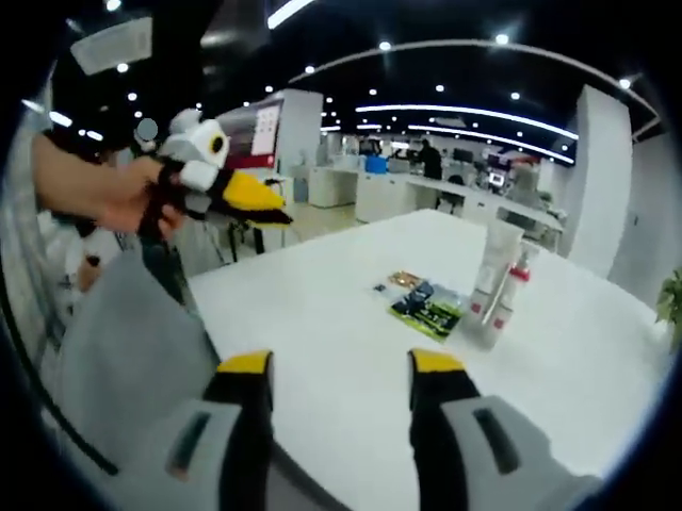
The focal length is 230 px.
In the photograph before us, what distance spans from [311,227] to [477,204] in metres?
2.08

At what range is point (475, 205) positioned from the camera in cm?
203.8

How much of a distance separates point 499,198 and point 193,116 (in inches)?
127.60

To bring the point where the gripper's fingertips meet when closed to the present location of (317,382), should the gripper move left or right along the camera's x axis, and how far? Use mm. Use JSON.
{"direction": "left", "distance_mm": 42}

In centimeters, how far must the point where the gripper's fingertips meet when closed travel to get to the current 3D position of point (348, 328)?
21.2

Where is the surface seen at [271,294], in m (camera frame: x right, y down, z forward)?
(-0.133, 0.076, 0.401)

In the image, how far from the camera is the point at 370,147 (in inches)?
185.95

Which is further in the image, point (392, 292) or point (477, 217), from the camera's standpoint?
point (477, 217)

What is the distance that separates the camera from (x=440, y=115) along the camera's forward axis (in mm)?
4599

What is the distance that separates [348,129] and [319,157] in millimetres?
2096

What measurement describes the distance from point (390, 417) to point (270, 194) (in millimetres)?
257

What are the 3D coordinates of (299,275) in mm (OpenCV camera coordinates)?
(-90, 45, 471)

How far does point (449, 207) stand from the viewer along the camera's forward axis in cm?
351.6

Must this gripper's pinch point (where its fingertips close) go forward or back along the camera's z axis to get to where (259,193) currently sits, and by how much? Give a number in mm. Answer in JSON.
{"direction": "forward", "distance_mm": 41}

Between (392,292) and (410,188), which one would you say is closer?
(392,292)

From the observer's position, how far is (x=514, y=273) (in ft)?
0.83

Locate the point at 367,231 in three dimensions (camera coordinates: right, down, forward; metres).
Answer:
(0.085, -0.077, 0.751)

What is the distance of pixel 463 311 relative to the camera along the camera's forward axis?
1.181ft

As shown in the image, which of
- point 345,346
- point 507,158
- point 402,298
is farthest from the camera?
point 507,158

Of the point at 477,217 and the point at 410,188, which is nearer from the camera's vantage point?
the point at 477,217

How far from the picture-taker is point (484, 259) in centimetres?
29.1

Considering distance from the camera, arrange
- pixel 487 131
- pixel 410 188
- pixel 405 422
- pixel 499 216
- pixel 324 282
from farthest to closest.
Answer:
pixel 487 131, pixel 410 188, pixel 499 216, pixel 324 282, pixel 405 422

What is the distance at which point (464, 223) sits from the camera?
951 millimetres

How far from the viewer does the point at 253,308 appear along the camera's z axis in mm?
360

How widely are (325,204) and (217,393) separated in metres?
3.96

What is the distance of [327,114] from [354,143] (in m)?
1.36

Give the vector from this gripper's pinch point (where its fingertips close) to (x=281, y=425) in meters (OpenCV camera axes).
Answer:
(-0.075, 0.127, 0.052)
